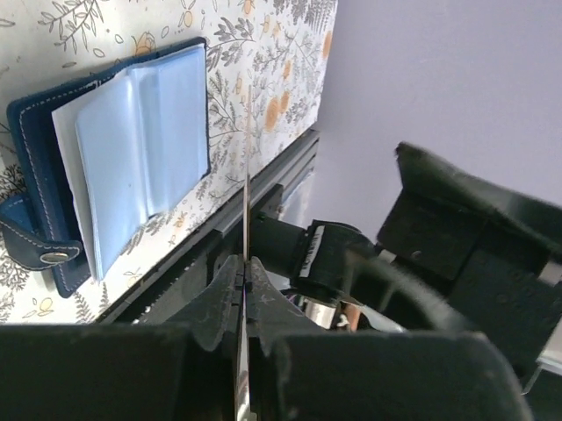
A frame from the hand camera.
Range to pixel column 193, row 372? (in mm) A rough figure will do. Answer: 41 millimeters.
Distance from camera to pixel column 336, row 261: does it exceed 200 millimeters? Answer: Yep.
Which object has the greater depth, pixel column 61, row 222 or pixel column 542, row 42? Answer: Pixel column 542, row 42.
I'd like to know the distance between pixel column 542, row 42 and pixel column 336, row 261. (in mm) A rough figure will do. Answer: 429 millimeters.
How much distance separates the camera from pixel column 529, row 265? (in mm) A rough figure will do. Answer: 210 millimeters.
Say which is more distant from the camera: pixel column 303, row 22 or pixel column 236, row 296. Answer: Pixel column 303, row 22.
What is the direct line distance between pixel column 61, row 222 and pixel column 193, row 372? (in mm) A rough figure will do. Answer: 150 millimeters.
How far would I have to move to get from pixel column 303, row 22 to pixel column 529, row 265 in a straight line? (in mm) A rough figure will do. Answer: 359 millimeters.
